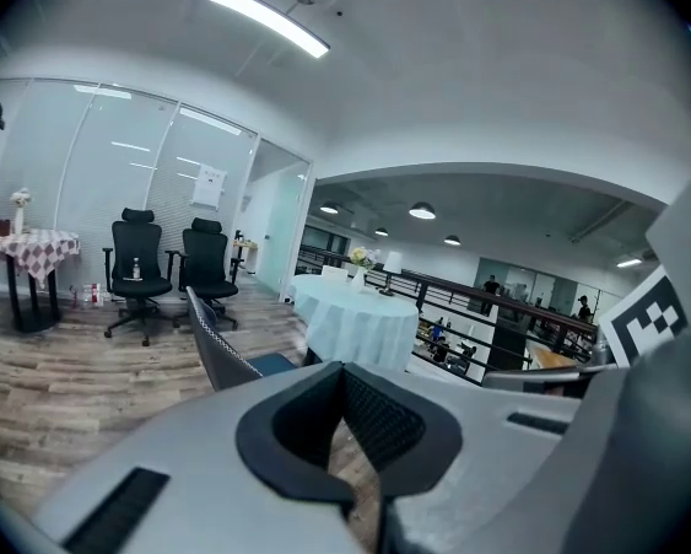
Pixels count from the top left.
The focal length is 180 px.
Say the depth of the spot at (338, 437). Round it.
Its depth is about 90 centimeters.
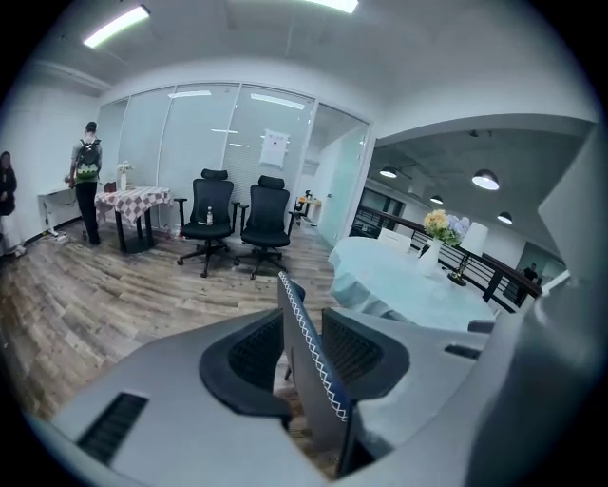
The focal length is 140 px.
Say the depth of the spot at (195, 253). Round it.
Its depth is about 143 centimeters.
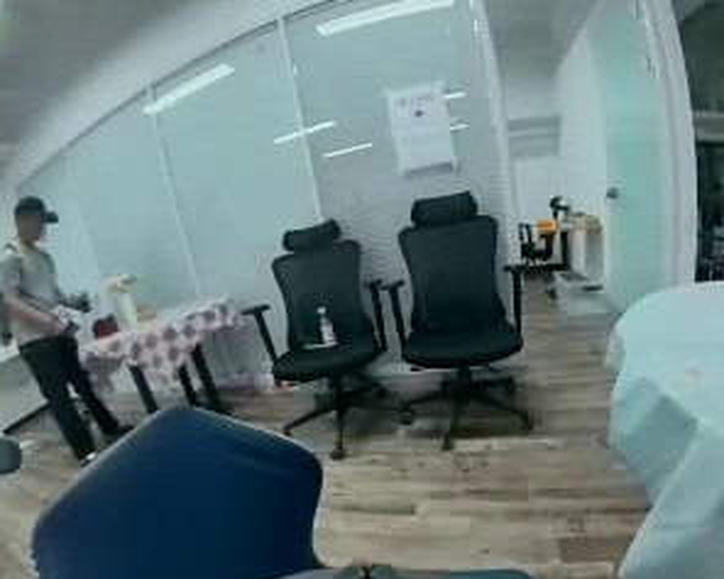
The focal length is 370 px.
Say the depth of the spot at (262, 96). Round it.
Its depth is about 228 centimeters.
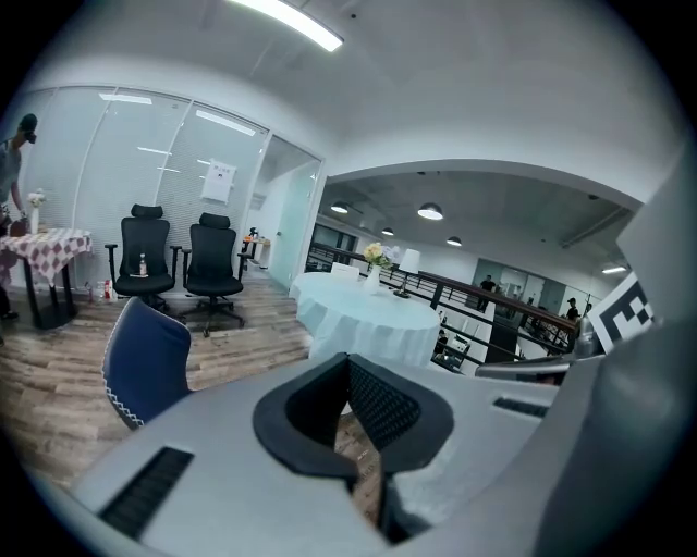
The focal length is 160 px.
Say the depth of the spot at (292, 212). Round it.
Its depth is about 281 centimeters.
